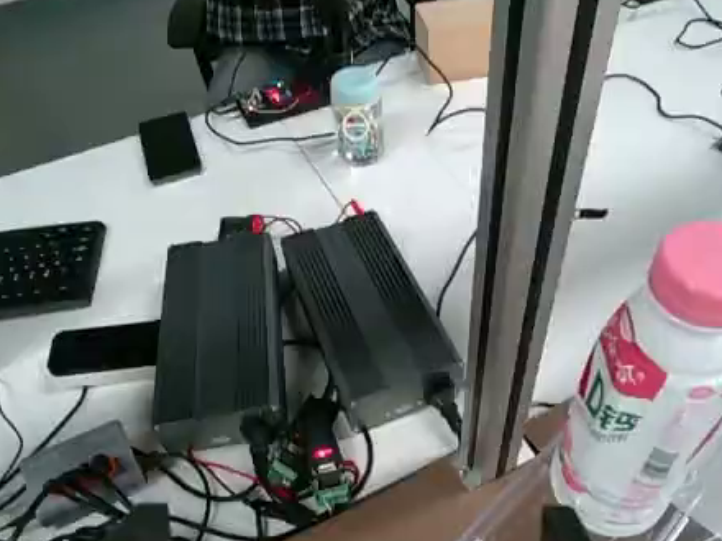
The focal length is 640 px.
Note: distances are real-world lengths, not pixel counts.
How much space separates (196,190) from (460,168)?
0.38m

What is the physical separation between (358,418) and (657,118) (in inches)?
27.08

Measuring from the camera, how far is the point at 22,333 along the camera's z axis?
0.76 meters

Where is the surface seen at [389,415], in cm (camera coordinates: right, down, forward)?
(2.9, 14.5, 62.8)

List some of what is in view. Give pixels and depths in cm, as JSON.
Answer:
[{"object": "metal post", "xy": [539, 153], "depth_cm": 30.0}]

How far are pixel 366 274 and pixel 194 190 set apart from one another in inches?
13.83

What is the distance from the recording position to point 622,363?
0.26m

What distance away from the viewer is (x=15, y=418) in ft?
2.22

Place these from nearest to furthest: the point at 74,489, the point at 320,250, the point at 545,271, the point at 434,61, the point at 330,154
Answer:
1. the point at 545,271
2. the point at 74,489
3. the point at 320,250
4. the point at 330,154
5. the point at 434,61

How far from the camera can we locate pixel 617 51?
1.11 m

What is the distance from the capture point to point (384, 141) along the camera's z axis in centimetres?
97.0

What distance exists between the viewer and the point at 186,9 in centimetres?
164.1

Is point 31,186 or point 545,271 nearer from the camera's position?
point 545,271

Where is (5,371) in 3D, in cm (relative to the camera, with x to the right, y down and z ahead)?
(-39.7, 11.4, 72.2)

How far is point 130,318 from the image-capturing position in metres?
0.76

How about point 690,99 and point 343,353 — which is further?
point 690,99

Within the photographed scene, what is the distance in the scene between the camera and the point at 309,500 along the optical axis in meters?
0.58

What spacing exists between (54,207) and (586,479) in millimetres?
837
